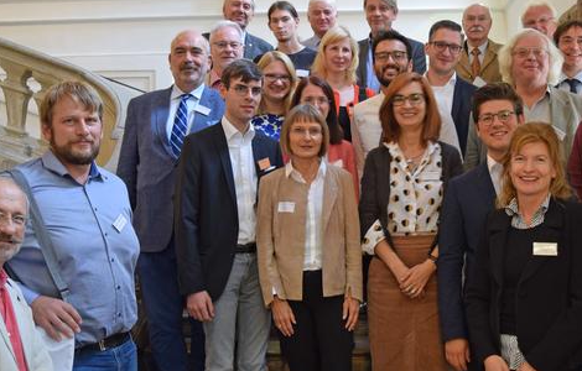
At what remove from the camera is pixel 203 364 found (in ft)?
10.7

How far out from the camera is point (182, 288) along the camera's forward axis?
9.29ft

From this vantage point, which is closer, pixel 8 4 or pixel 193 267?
pixel 193 267

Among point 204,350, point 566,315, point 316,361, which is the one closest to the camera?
point 566,315

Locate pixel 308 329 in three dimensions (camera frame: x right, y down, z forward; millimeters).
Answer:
(70, 556, 2741)

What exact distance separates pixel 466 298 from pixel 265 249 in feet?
2.66

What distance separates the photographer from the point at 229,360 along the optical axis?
2.84m

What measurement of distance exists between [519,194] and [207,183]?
4.05 feet

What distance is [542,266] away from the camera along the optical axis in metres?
2.19

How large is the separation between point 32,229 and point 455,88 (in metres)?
2.07

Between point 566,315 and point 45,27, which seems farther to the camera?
point 45,27

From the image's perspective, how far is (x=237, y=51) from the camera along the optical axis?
3829 mm

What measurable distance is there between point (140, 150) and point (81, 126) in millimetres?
1005

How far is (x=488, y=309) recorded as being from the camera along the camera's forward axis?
2358mm

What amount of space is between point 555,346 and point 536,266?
0.84 feet

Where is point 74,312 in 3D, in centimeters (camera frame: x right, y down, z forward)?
(-65, 39, 224)

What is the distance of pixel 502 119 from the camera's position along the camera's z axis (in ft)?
8.43

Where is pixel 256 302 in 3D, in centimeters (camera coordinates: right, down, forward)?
(-13, 47, 287)

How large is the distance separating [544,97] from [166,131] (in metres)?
1.70

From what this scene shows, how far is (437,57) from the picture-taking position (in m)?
3.42

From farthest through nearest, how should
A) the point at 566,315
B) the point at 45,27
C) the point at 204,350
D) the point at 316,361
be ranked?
the point at 45,27, the point at 204,350, the point at 316,361, the point at 566,315

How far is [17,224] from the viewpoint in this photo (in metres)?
2.01

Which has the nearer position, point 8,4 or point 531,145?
point 531,145
